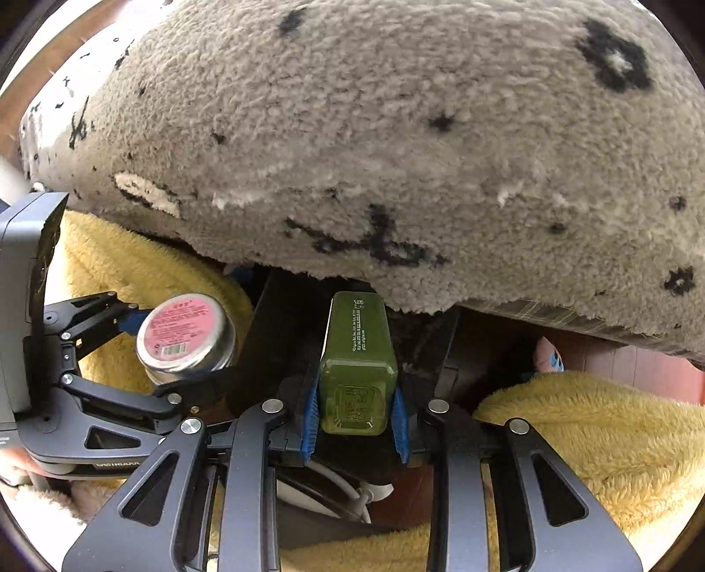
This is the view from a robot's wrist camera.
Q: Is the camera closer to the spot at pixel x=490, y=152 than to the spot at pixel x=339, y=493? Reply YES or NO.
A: YES
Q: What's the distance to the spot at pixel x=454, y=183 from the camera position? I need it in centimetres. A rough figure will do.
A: approximately 9 cm
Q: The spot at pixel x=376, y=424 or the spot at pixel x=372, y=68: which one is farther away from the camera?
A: the spot at pixel x=376, y=424
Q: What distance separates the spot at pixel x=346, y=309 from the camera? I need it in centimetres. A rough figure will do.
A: approximately 12 cm
